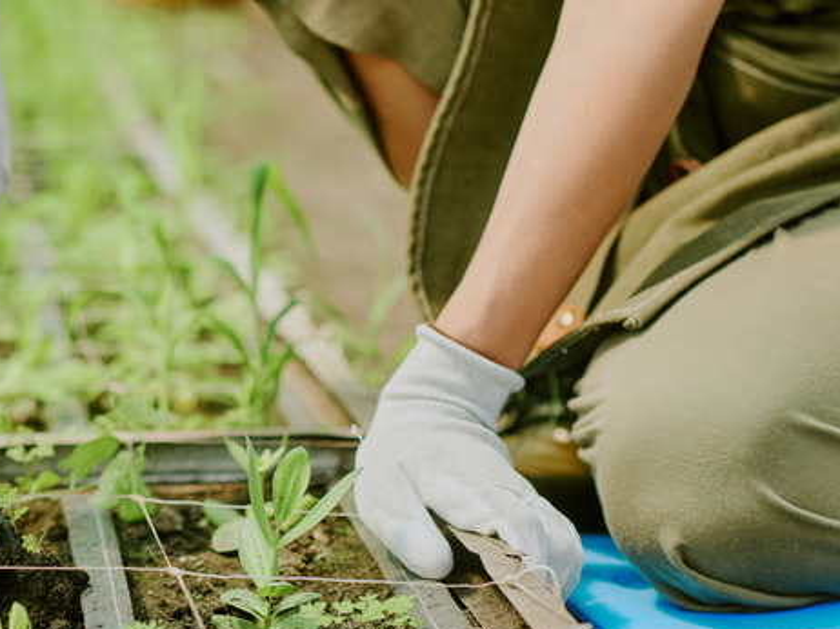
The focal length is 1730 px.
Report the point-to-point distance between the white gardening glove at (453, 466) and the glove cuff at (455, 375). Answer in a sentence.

The estimated distance from the glove cuff at (455, 375) to the white gardening glove at (453, 466) is 62 mm.

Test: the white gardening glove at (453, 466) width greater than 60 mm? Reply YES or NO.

YES.

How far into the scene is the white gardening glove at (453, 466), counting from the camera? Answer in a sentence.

The depth at the white gardening glove at (453, 466) is 960 mm.

